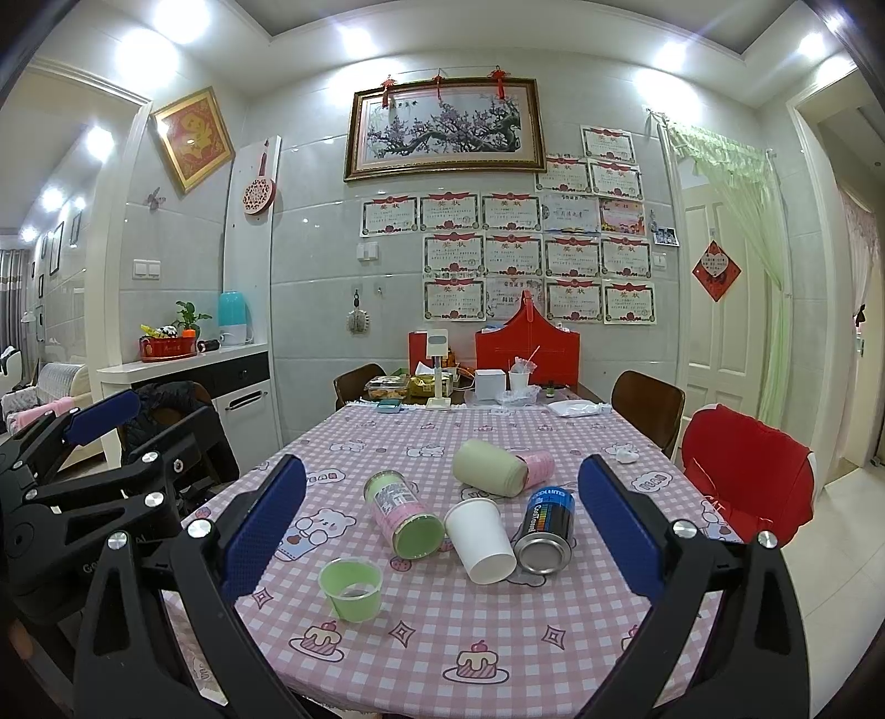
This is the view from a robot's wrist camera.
Q1. Which way would a fan aimed from the green cup at (352, 589) at the pale green jar push the air, left or right as seen by the camera?
A1. right

Q2. If the pink cup at (535, 465) is dragged toward the green cup at (352, 589), which side of the pink cup at (535, 465) trails, left or right?
A2. right

